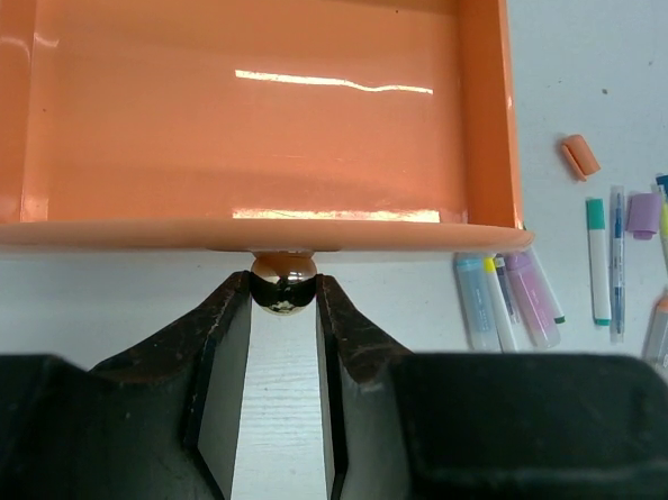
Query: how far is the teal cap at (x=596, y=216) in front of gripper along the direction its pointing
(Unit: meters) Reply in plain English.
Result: For the fingertips to be even with the teal cap at (x=596, y=216), the arm must advance 0.204 m.
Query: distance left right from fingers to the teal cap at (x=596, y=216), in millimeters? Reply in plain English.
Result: The off-center distance of the teal cap at (x=596, y=216) from the gripper centerline is 293 mm right.
